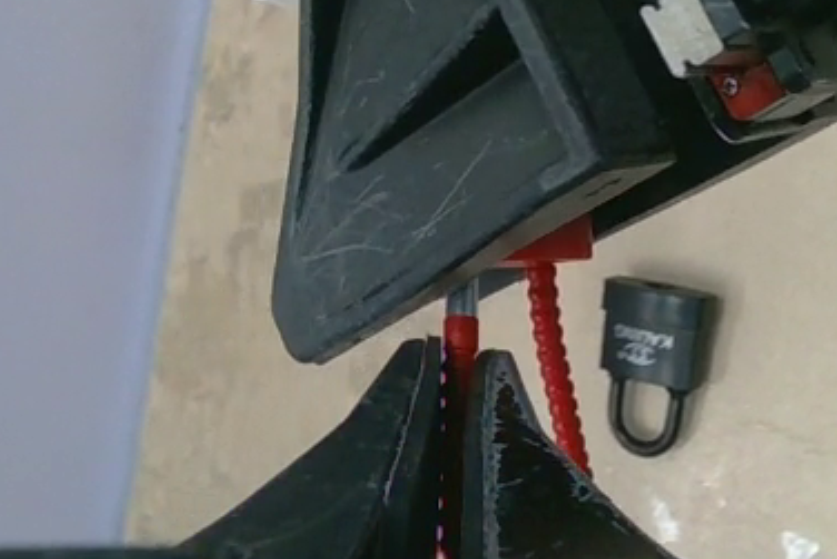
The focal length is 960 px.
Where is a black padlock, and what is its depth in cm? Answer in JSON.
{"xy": [657, 317], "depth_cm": 47.3}
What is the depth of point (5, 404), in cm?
70.9
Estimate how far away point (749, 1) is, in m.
0.104
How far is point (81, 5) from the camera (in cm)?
70.4
